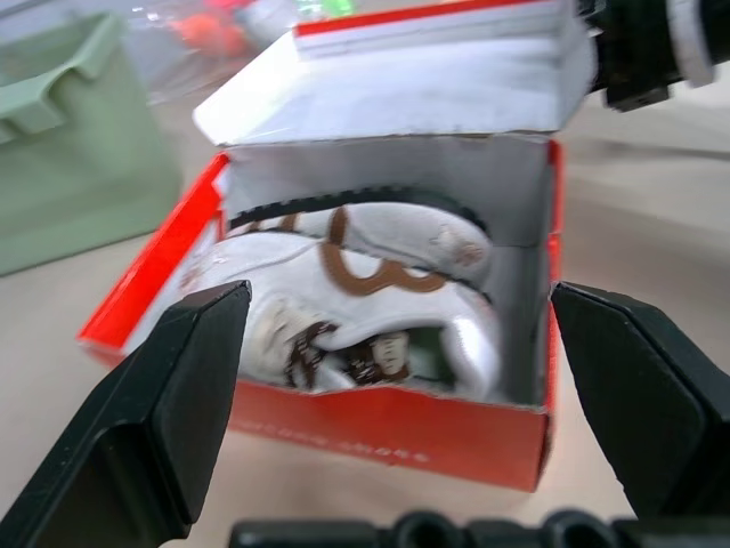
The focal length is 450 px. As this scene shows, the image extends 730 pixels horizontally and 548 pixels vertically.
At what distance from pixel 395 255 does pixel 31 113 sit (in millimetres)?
237

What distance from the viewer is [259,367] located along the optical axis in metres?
0.181

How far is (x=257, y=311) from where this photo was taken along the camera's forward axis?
0.192m

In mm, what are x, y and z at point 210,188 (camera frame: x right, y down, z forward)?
(-87, -49, 257)

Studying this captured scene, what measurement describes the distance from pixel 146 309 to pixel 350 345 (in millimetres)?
117

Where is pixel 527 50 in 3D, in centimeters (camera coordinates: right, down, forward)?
(9.4, -12.9, 25.7)

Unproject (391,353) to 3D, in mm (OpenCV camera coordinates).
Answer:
(11, 30, 173)

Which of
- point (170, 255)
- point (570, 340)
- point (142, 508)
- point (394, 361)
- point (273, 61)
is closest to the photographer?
point (142, 508)

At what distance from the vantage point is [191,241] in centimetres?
24.7

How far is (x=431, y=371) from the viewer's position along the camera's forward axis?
0.175 meters

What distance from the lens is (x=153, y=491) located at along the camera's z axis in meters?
0.063

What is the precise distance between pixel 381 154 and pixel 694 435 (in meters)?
0.201

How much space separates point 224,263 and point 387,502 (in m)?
0.129

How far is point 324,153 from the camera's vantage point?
0.252 metres

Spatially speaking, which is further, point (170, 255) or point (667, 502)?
point (170, 255)

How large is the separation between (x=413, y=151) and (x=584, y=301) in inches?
6.17

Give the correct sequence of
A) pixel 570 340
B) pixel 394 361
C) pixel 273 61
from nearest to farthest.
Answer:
pixel 570 340
pixel 394 361
pixel 273 61

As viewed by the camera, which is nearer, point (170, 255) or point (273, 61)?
point (170, 255)

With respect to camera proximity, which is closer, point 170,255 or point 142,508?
point 142,508

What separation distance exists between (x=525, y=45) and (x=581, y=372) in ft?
0.784

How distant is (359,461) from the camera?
20.3 cm

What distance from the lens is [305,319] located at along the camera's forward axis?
0.184m

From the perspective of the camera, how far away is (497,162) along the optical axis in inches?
8.56
